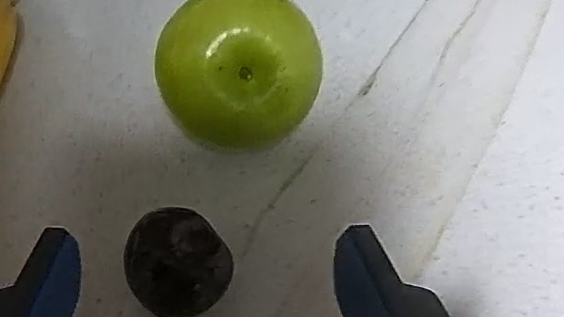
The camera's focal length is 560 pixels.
the dark round fruit at (179, 262) depth estimate (cm): 14
the dark round fruit at (179, 262) aperture needed (cm): 3
camera-to-green fruit at (240, 61) distance (cm): 16
